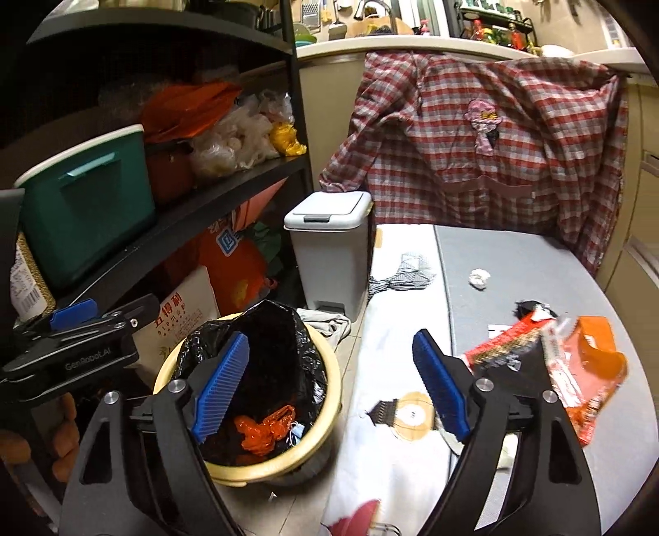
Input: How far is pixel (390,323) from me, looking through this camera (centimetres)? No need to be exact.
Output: Roughly 34 cm.
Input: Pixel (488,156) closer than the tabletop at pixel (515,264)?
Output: nope
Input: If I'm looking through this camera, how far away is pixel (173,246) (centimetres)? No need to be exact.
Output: 32 cm or so.
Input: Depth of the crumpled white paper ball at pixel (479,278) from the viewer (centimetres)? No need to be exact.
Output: Close to 36 cm.
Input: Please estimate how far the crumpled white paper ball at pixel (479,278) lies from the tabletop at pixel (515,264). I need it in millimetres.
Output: Just about 139 mm.
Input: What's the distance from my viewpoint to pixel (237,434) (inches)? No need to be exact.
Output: About 16 in.
